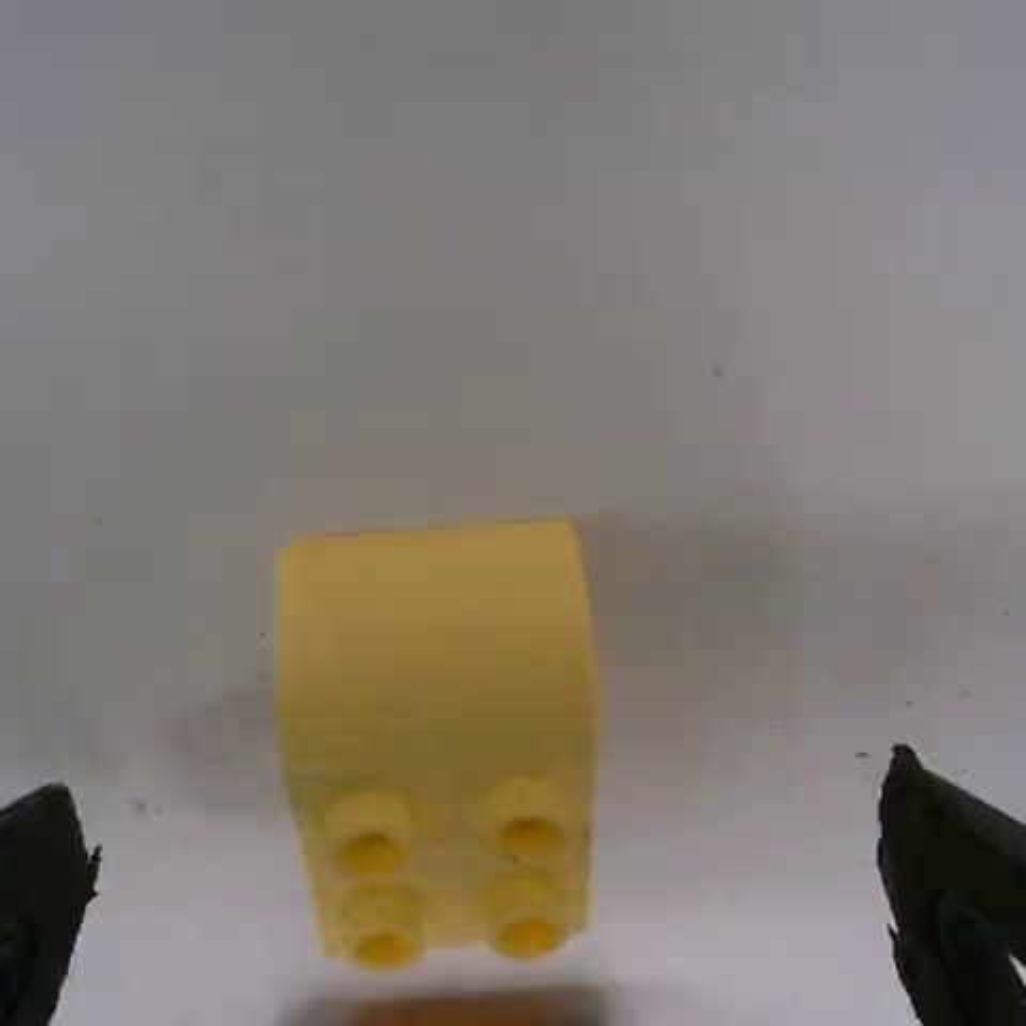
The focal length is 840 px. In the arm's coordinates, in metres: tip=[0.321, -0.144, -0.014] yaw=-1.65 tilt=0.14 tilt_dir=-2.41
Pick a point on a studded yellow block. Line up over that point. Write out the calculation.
Studded yellow block: pixel (439, 717)
Spot straight below the gripper: (484, 824)
Error right in the image ~ -0.005 m
Error up in the image ~ 0.022 m
Image right, in the arm's axes = (cos(yaw), sin(yaw)) = (cos(-1.65), sin(-1.65)) = (-0.079, -0.997)
Image up, in the arm's axes = (-sin(yaw), cos(yaw)) = (0.997, -0.079)
Move = error right * image right + error up * image up = -0.005 * (-0.079, -0.997) + 0.022 * (0.997, -0.079) = (0.022, 0.003) m
Target = tip + move = (0.321, -0.144) + (0.022, 0.003) = (0.343, -0.141) m
Length of the move = sqrt(0.022**2 + 0.003**2) = 0.022 m
Lined up already (within 0.02 m)? 0.022 >= 0.02, so no
